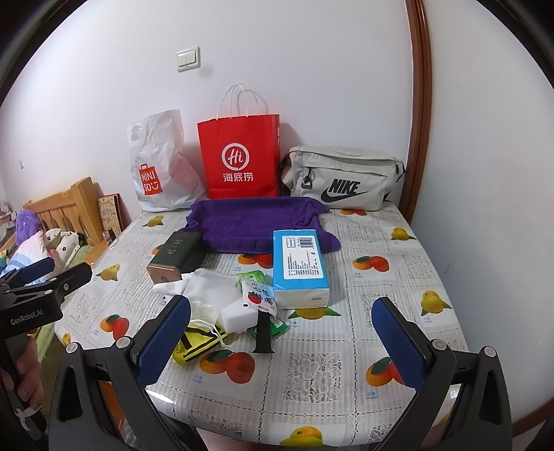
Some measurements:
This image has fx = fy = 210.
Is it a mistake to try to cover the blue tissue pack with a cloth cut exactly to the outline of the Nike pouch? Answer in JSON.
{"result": "no"}

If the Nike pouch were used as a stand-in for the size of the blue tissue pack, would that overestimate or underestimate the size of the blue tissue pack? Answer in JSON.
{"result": "overestimate"}

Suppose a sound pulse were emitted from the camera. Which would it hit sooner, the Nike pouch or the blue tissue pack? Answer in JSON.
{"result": "the blue tissue pack"}

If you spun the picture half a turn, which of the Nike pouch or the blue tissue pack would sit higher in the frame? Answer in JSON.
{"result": "the blue tissue pack"}

